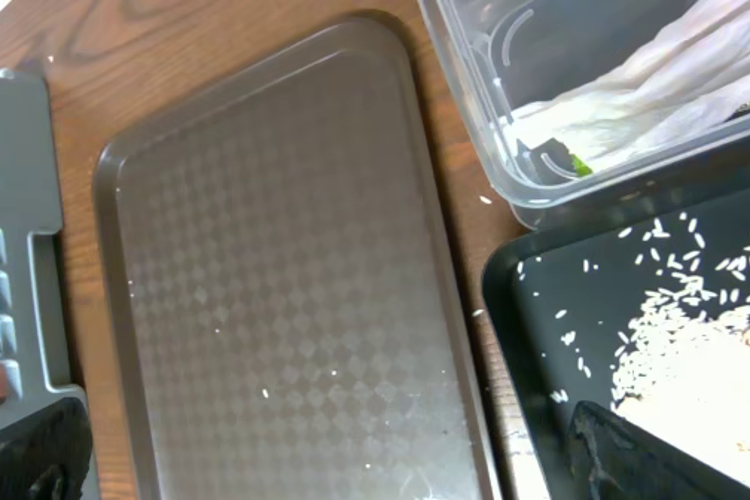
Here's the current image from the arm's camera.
Operator: Please tell me the depth of the black tray at (740, 171) as seen from the camera.
Options: 21.6 centimetres | 4.6 centimetres | 9.9 centimetres
Robot: 21.6 centimetres
Operator: Is the black tray at (740, 171) leftward or rightward of the gripper?
Options: left | right
Robot: right
